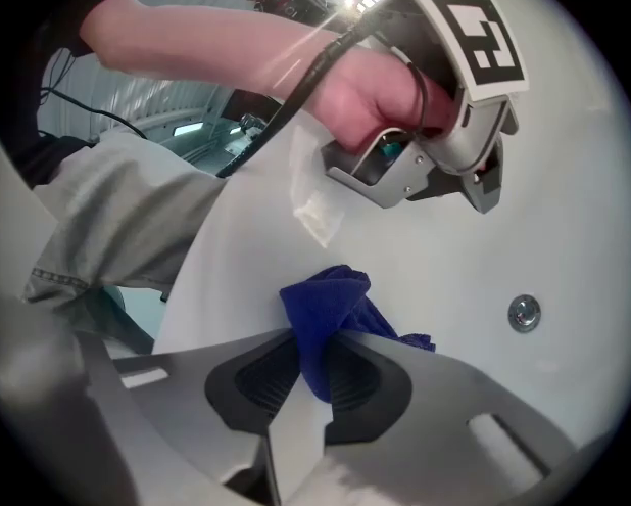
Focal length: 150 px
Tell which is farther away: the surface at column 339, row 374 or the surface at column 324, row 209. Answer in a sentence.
The farther one is the surface at column 324, row 209.

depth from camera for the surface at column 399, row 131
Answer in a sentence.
The surface at column 399, row 131 sits about 7.3 centimetres away.

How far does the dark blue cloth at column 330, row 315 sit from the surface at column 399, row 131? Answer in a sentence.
It's about 12.5 centimetres.

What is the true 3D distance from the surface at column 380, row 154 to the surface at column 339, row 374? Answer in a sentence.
It comes to 14.3 centimetres.

